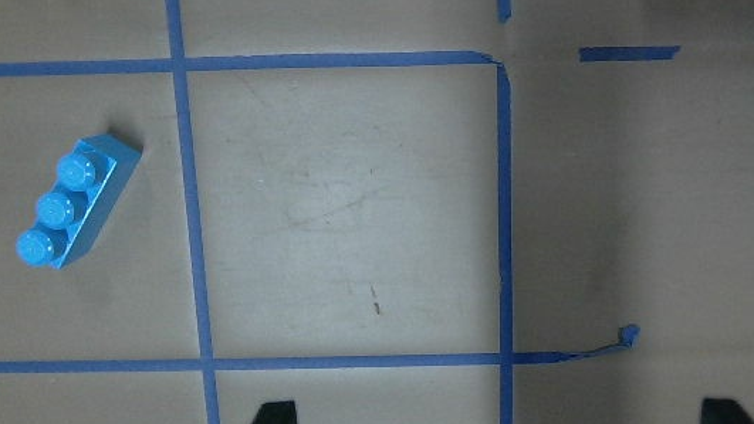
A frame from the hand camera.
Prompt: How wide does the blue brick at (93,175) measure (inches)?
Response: 1.8 in.

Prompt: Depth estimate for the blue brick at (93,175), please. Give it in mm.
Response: 452 mm.

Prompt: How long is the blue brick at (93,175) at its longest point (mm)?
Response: 100 mm.

